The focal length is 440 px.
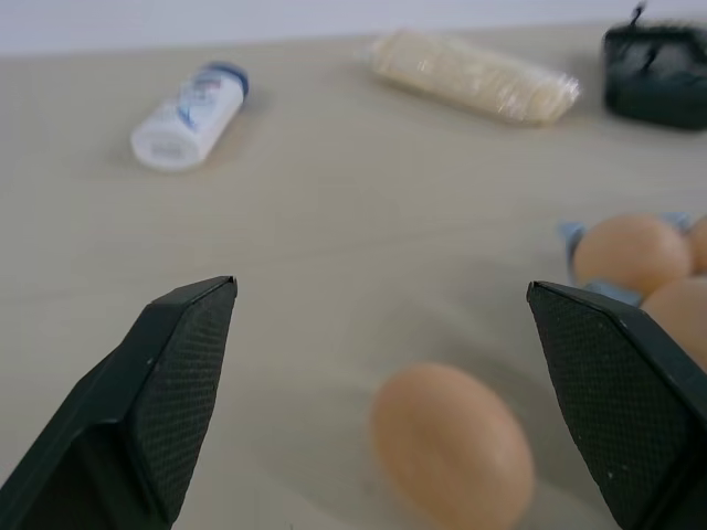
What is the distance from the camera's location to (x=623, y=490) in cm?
6.7

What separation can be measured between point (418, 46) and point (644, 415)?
1.211 feet

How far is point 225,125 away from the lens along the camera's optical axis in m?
0.315

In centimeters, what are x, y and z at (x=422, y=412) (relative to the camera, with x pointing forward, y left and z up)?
(12.1, -2.0, -4.1)

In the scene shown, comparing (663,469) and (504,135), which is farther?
(504,135)

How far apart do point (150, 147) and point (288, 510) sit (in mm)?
240

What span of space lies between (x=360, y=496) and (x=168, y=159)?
0.245 metres

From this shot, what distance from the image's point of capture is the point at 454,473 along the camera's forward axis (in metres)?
0.115

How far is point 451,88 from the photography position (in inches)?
14.00

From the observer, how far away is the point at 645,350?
6.5cm

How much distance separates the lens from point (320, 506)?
12.9 centimetres

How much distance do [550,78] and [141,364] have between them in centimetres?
36.0

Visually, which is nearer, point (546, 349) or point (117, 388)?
point (117, 388)

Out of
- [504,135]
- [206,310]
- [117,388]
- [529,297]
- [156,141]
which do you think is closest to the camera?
[117,388]

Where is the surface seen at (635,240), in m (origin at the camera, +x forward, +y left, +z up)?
(0.161, -0.106, 0.010)

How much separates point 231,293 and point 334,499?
0.075 metres

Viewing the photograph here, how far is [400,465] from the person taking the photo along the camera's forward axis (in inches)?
4.72

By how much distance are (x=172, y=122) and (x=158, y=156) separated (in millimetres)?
27

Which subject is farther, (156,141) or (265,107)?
(265,107)

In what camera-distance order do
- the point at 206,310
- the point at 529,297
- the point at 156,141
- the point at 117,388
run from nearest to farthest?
the point at 117,388
the point at 206,310
the point at 529,297
the point at 156,141

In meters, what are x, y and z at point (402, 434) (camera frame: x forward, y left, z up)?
(0.121, -0.014, -0.047)

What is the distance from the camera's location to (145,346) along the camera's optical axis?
2.57 inches

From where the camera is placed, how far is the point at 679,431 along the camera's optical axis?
0.058 meters
